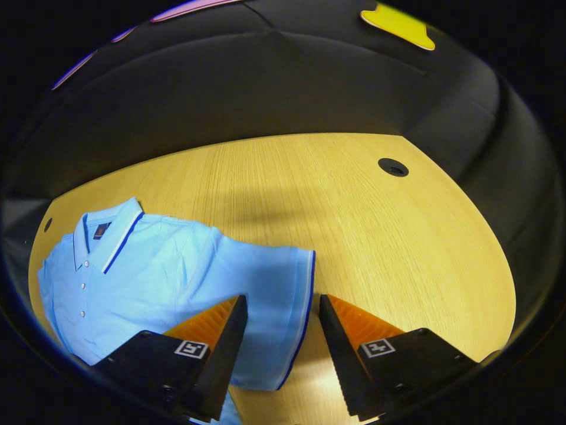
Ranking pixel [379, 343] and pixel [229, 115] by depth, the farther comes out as pixel [229, 115].
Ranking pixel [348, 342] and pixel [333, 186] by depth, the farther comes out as pixel [333, 186].
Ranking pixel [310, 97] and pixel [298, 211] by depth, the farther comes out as pixel [310, 97].
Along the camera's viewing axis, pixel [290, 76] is 21.4 cm out.
